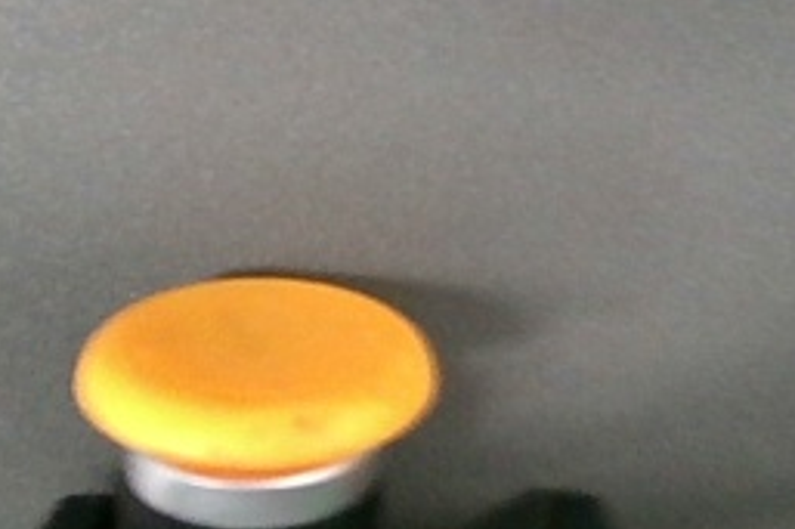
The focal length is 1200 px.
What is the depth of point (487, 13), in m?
0.15
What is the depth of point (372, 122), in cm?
14.9
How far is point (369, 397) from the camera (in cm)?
13.0
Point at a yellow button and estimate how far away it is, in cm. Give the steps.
Pixel: (236, 375)
Edges: (75, 378), (437, 378)
Size in the image = 437 - 75 = 362 px
Real size ≈ 4.0 cm
Distance = focal length * real size / size in the image = 1200 * 4.0 / 362 = 13.3 cm
